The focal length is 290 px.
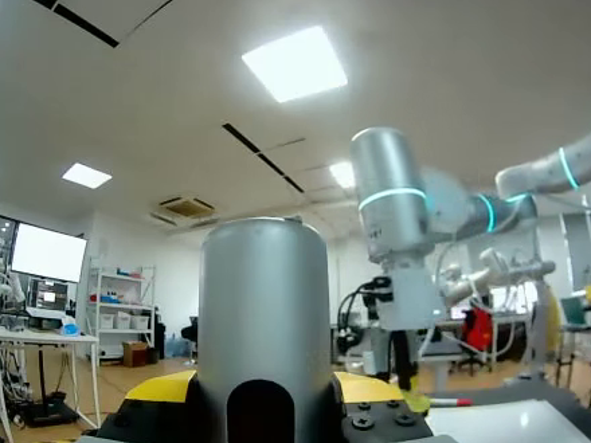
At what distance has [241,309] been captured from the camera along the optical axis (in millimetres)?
82

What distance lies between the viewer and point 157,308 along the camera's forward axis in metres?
4.593

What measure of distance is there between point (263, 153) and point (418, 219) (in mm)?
2806

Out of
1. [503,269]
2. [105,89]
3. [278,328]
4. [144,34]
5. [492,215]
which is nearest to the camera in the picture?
[278,328]

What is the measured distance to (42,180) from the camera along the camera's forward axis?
2805 mm

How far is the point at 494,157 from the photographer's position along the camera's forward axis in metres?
2.779

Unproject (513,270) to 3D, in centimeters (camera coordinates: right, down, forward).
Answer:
(136.2, 25.1, 136.0)

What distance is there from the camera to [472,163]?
9.799 ft

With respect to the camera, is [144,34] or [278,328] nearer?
[278,328]

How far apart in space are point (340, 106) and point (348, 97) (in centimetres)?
13.6

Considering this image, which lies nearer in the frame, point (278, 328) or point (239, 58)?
point (278, 328)

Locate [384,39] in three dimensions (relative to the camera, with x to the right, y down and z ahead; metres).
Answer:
(0.639, -1.276, 1.614)

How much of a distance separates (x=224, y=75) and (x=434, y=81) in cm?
165.5

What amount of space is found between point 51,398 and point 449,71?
4.253 m

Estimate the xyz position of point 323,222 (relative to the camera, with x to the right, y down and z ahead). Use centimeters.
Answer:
(46.4, 0.8, 478.1)

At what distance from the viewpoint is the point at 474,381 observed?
2495mm

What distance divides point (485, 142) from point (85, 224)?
6010mm

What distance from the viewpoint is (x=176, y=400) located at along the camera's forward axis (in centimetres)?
6.9

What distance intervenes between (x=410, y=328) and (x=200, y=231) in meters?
5.458

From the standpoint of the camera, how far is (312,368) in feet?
0.263

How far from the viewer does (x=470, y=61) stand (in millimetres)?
1632

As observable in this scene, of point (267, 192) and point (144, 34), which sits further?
point (267, 192)

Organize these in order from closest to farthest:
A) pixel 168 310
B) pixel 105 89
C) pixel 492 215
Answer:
pixel 492 215, pixel 105 89, pixel 168 310
